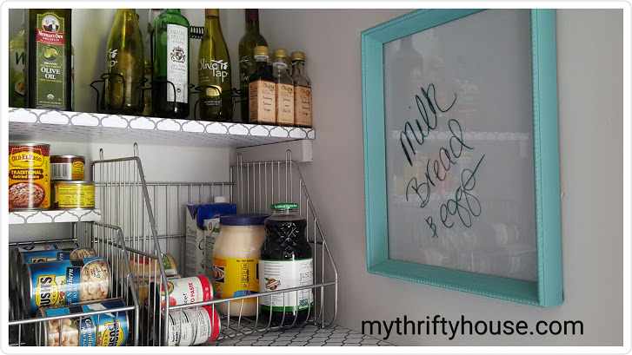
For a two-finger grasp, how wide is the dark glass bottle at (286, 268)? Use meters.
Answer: 0.090 meters wide.
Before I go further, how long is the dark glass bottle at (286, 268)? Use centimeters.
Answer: 20.6 centimeters, roughly.
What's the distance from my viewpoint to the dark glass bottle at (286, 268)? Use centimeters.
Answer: I'd estimate 131.5 centimeters.
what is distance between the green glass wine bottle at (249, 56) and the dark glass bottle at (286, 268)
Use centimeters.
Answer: Close to 41.4 centimeters.
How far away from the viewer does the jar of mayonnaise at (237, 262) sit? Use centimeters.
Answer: The camera is 136.5 centimeters from the jar of mayonnaise at (237, 262).
